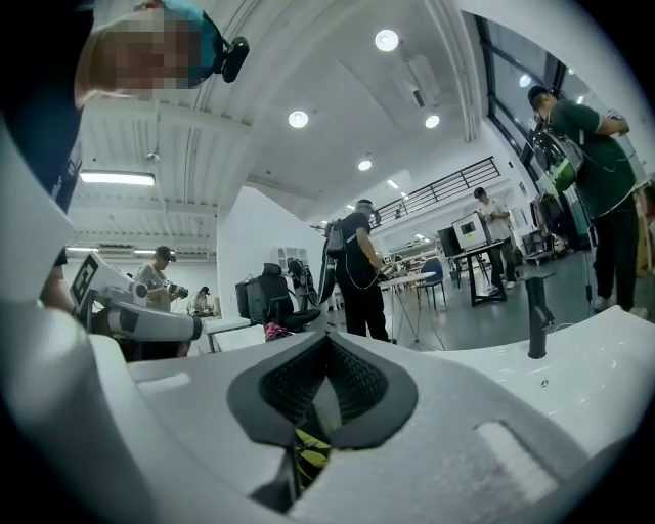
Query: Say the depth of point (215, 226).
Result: 296.7cm
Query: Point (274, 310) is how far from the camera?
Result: 176.0cm
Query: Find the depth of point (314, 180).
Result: 643.2cm
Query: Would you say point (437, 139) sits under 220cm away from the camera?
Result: No
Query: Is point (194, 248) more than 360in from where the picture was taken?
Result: No
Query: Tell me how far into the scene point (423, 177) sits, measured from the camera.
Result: 504.7cm
